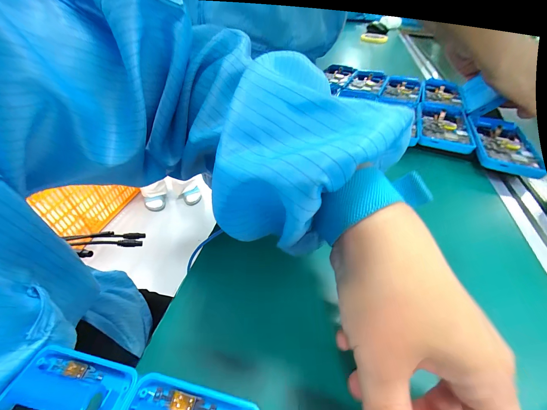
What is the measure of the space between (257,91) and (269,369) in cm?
16.9

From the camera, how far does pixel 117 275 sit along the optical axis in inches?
13.77

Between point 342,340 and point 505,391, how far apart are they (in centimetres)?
6.6

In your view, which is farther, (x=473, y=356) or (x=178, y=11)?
(x=178, y=11)

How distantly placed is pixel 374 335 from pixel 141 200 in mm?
1334

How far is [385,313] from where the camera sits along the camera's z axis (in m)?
0.09

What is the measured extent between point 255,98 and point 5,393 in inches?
7.95

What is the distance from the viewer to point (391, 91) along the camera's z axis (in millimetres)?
455

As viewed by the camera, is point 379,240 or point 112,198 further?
point 112,198

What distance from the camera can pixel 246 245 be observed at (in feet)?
0.69

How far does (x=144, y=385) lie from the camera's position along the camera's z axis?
0.425 feet

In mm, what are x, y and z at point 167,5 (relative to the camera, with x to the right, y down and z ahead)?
(-65, -122, 146)

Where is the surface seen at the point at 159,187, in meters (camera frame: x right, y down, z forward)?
(-0.563, -0.088, 1.179)

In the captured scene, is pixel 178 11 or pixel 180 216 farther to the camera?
pixel 180 216

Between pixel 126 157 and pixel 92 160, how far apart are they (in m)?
0.02

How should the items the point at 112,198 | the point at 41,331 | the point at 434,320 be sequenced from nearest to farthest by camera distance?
1. the point at 434,320
2. the point at 41,331
3. the point at 112,198

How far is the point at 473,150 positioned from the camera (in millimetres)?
319

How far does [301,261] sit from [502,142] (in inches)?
13.85

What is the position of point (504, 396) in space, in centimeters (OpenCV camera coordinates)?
(8.6, 7.1, 8.9)

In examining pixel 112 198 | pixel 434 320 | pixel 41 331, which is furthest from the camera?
pixel 112 198

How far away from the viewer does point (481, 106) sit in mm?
384

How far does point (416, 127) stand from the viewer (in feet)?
1.17

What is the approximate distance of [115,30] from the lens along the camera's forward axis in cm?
13.5
